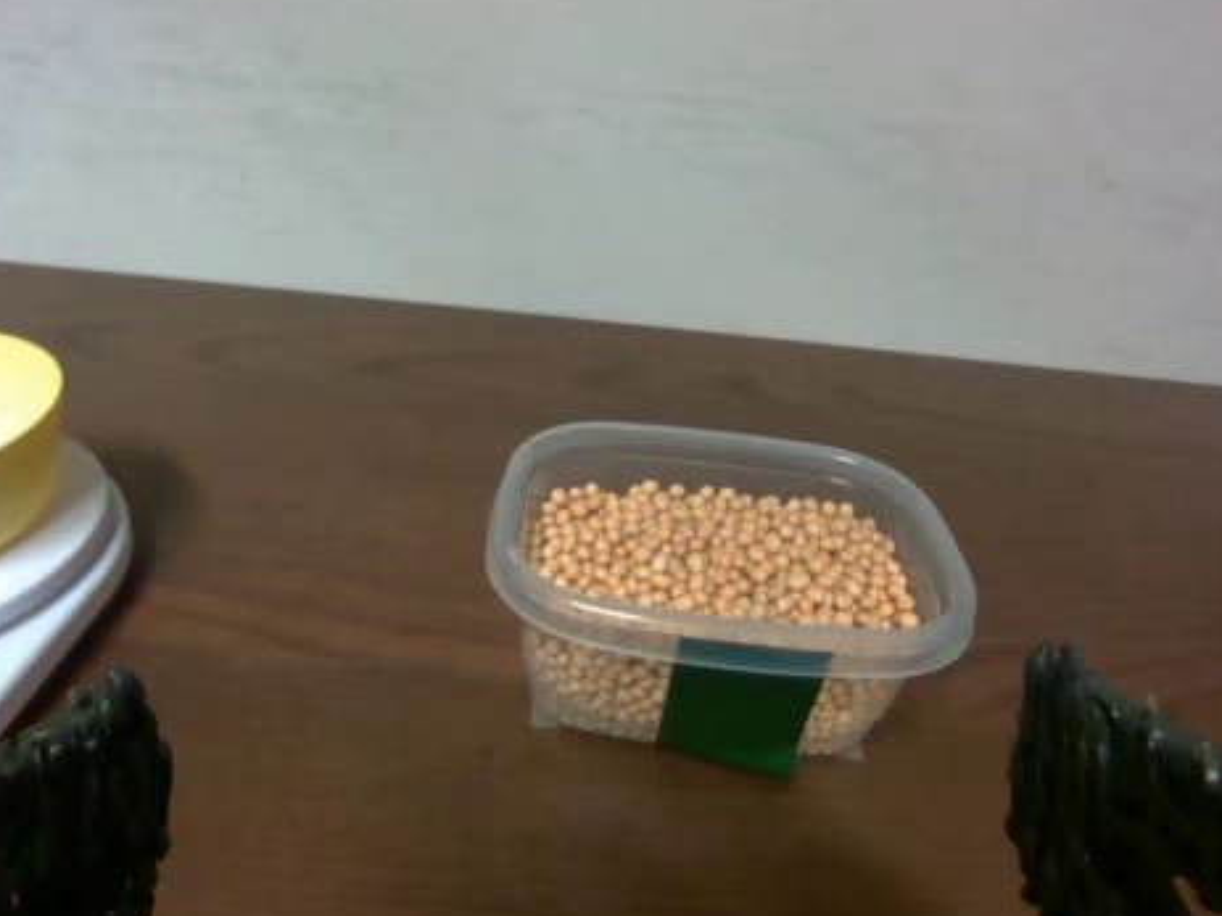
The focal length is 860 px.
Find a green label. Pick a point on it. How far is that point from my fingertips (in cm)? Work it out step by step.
Where the fingertips would meet: pixel (567, 766), depth: about 9.5 cm
Green label: pixel (732, 721), depth: about 28.1 cm
Ahead = object depth - fingertip depth = 28.1 - 9.5 = 18.6 cm
Right of the fingertips: about 5.4 cm
Down from the fingertips: about 5.4 cm
Distance = sqrt(ahead^2 + right^2 + down^2) = sqrt(18.6^2 + 5.4^2 + 5.4^2) = 20.1 cm
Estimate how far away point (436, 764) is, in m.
0.287
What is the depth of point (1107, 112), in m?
0.551
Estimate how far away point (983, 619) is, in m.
0.382
